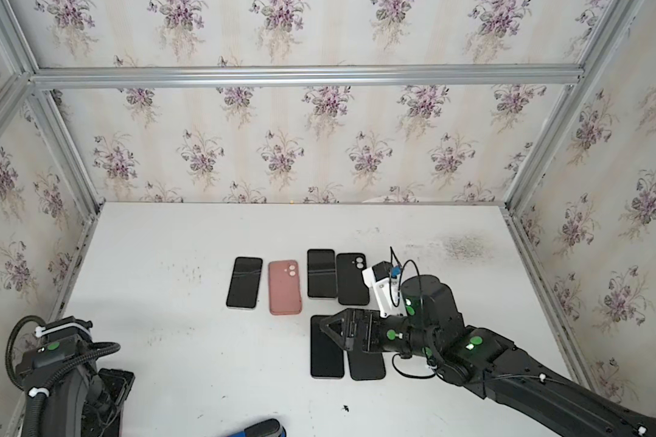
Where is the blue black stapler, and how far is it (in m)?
(269, 432), 0.792 m
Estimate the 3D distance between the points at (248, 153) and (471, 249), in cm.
63.3
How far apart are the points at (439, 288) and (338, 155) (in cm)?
66.2
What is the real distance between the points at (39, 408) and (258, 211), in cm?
84.7
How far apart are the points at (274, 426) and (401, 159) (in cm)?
76.6
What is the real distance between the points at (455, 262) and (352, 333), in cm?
54.6
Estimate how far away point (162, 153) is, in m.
1.17
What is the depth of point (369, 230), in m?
1.18
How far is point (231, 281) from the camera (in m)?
1.06
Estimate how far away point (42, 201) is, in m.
1.04
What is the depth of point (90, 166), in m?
1.19
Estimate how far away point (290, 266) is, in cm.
110.4
